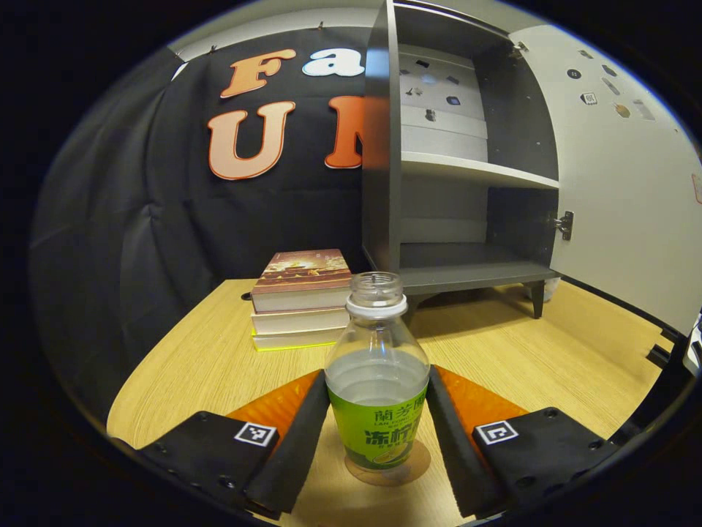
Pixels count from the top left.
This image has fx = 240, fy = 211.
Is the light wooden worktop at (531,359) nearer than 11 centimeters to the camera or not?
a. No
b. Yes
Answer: a
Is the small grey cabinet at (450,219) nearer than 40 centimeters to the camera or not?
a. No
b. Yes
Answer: a
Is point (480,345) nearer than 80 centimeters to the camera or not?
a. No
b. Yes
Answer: b
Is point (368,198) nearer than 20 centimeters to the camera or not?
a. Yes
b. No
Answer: b
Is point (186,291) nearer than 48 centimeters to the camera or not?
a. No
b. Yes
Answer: a
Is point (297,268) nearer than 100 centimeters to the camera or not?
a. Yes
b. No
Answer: a
